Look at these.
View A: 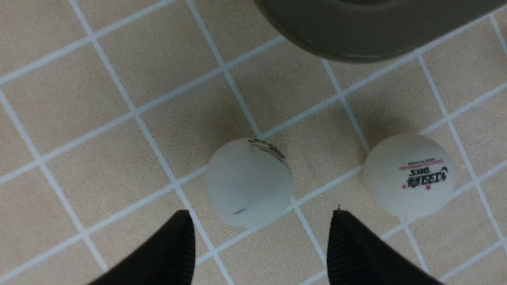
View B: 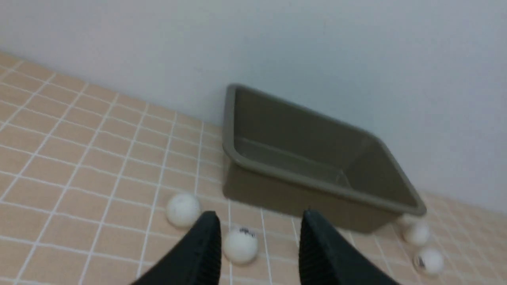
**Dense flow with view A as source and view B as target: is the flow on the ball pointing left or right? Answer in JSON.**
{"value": "left"}

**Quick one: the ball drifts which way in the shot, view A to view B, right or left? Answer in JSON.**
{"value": "left"}

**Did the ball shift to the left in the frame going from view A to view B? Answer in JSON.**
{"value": "yes"}

